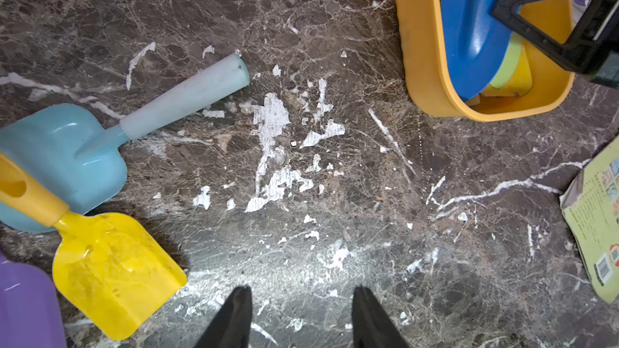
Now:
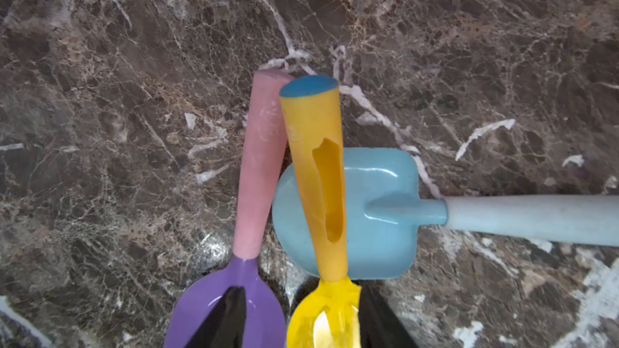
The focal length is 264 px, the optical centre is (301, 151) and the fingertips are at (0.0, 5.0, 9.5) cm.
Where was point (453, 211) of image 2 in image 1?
[123, 125]
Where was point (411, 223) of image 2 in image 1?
[114, 150]
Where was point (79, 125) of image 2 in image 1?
out of view
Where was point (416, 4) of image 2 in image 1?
out of view
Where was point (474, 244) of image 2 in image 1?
[173, 139]
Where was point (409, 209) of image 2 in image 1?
[97, 142]
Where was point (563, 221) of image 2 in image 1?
[188, 92]
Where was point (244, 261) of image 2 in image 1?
out of view
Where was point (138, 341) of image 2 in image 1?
out of view
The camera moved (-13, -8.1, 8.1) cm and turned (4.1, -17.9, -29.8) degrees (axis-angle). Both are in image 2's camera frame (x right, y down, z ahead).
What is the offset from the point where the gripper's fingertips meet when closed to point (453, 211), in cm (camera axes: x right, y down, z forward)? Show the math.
In image 1: (123, 125)
Lens distortion: small
With the camera's turn undone = (123, 125) rotated by (-4.1, 17.9, 29.8) degrees = (249, 91)
Disparity in x = 249 - 453 = -204 px
Pixels from centre = 249 - 301 = -52 px
Depth = (focal length * move right - pixels from centre * move ahead) / disparity = (264 * (-13) - (-52) * 8.1) / (-204) = (-3432 - (-421.2)) / (-204) = -3010.8 / (-204) = 14.8 cm
Right of the camera: about 8.6 cm
Down from the camera: about 3.1 cm
Offset = (right, down, depth) - fingertips = (8.6, 3.1, 14.8) - (0.0, 5.0, 9.5) = (8.6, -1.9, 5.3) cm
Between the fingers? no
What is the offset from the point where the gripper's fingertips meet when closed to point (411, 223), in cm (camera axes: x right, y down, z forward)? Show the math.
In image 1: (114, 150)
Lens distortion: small
With the camera's turn undone = (114, 150) rotated by (-4.1, 17.9, 29.8) degrees = (232, 107)
Disparity in x = 232 - 411 = -179 px
Pixels from centre = 232 - 301 = -69 px
Depth = (focal length * move right - pixels from centre * move ahead) / disparity = (264 * (-13) - (-69) * 8.1) / (-179) = (-3432 - (-558.9)) / (-179) = -2873.1 / (-179) = 16.1 cm
Right of the camera: about 6.7 cm
Down from the camera: about 4.1 cm
Offset = (right, down, depth) - fingertips = (6.7, 4.1, 16.1) - (0.0, 5.0, 9.5) = (6.7, -0.9, 6.6) cm
Between the fingers? no
